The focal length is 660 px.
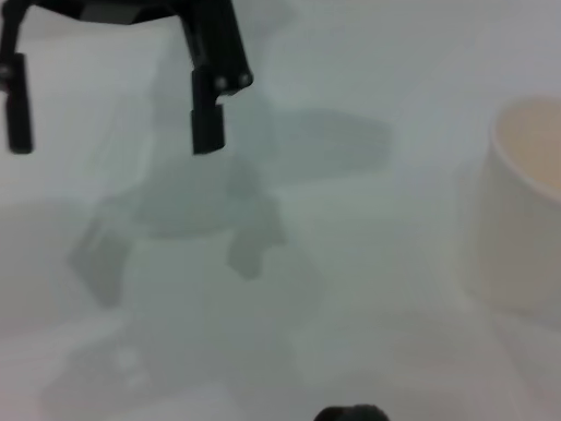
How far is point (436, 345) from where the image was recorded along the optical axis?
32.5 centimetres

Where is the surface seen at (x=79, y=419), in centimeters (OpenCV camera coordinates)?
(-8.4, 8.8, 27.4)

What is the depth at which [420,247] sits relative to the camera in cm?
36.8

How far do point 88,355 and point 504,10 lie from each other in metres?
0.449

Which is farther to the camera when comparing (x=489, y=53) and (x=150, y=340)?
(x=489, y=53)

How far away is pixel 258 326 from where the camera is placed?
31.8cm

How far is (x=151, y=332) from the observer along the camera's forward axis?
307 mm

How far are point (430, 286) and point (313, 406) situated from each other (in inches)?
3.86

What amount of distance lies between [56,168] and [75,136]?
2.8 cm

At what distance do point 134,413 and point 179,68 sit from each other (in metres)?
0.249

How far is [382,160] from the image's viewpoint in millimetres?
413

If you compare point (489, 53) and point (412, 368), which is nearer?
point (412, 368)

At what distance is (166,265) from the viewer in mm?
335

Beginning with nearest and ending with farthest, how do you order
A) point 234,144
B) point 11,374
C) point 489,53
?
point 11,374 < point 234,144 < point 489,53

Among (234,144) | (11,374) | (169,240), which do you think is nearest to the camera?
(11,374)

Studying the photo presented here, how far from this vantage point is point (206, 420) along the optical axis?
0.281 metres

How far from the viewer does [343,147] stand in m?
0.416

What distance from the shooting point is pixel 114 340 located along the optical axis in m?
0.301

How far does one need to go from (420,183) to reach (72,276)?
0.210m

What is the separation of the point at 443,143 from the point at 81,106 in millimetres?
231

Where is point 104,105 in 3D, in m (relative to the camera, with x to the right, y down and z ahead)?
(-0.110, -0.066, 0.412)

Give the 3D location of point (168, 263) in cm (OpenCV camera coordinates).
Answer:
(-5.7, 2.7, 33.6)

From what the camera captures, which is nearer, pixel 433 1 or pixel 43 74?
pixel 43 74
